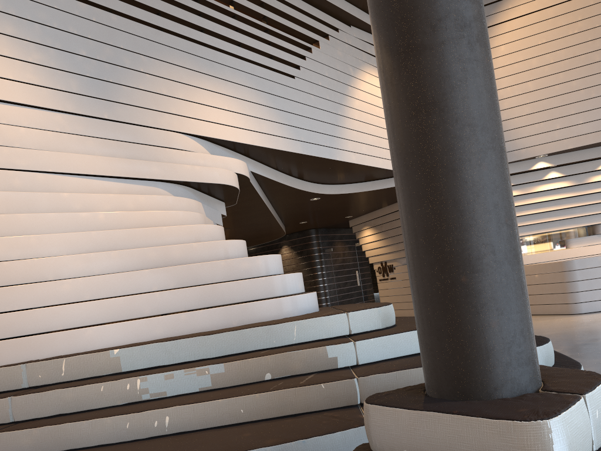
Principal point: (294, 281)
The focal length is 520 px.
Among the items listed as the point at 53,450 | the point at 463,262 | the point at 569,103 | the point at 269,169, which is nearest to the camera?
the point at 463,262

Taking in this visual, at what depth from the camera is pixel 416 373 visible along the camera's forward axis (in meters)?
3.15

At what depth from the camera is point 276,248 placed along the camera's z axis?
1559 cm

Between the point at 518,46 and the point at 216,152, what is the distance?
5.97m

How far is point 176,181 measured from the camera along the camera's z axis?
16.9 feet

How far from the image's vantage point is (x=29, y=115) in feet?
13.5

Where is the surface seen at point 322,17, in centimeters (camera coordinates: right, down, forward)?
(42, -396, 778)

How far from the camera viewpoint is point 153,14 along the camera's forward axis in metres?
5.22

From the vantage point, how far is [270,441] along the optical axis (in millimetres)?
2686

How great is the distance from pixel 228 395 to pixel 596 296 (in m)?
7.53

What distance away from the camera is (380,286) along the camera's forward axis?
1344 cm

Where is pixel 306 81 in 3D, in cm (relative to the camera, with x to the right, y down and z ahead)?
(16, -278, 720)

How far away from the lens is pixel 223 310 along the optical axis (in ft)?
12.7

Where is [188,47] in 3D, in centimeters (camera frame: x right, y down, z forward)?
(-113, -250, 554)

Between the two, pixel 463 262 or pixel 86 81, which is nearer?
pixel 463 262

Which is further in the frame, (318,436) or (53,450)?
(53,450)

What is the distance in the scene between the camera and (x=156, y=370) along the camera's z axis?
3.39 m

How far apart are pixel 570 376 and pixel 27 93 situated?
14.0 ft

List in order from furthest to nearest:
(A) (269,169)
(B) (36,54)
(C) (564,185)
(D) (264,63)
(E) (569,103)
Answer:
(C) (564,185) > (E) (569,103) > (A) (269,169) > (D) (264,63) > (B) (36,54)

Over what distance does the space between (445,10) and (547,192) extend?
863 centimetres

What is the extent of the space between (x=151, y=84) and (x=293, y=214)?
253 inches

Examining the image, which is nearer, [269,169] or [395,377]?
[395,377]

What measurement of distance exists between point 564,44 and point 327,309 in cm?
701
